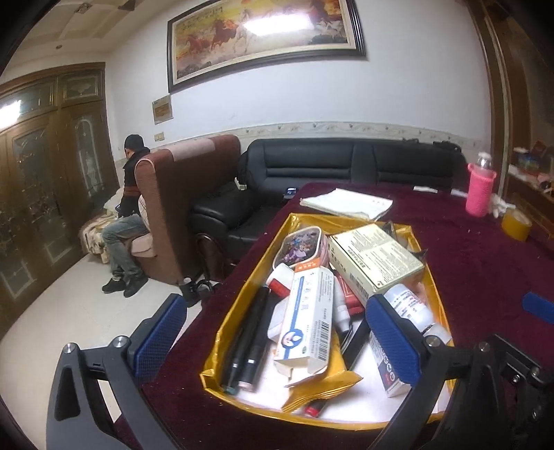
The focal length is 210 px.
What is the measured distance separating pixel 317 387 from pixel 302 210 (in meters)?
0.413

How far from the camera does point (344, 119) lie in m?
1.467

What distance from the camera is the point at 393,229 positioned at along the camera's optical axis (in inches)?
12.76

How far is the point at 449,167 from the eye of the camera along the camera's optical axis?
1.151 meters

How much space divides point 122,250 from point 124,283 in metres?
0.303

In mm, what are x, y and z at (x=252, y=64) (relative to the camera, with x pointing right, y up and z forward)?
(-206, 1439, 1398)

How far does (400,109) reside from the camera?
50.27 inches

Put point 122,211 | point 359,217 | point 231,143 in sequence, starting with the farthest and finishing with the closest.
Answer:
point 231,143 > point 122,211 > point 359,217

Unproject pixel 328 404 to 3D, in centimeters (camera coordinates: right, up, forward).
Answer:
(4.6, -15.3, 14.0)

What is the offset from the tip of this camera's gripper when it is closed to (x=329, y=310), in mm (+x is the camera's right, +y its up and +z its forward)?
(48, -36, 51)

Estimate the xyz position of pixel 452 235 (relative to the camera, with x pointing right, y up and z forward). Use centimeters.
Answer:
(39.3, -0.5, 35.8)

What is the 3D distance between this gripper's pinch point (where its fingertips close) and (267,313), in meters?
0.116

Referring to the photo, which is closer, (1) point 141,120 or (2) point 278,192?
(2) point 278,192

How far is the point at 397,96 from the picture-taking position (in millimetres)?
1227

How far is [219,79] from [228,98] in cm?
22.8

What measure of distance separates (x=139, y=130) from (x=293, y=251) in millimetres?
2774

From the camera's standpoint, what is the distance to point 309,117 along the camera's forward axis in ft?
5.059

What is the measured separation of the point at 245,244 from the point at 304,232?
35.37 inches

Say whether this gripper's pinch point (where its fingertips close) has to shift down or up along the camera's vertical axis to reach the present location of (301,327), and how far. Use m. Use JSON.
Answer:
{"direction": "down", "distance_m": 0.043}

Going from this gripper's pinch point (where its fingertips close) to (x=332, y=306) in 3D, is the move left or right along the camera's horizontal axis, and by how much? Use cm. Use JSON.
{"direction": "right", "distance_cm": 5.3}

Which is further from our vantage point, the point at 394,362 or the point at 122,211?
the point at 122,211

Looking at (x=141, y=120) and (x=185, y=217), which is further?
(x=141, y=120)

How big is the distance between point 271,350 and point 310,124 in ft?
5.648

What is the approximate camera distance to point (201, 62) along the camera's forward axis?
146.2cm

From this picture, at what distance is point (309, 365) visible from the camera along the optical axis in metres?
0.129

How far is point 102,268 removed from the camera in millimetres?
1645

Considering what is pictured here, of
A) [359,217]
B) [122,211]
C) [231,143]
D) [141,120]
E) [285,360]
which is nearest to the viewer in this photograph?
[285,360]
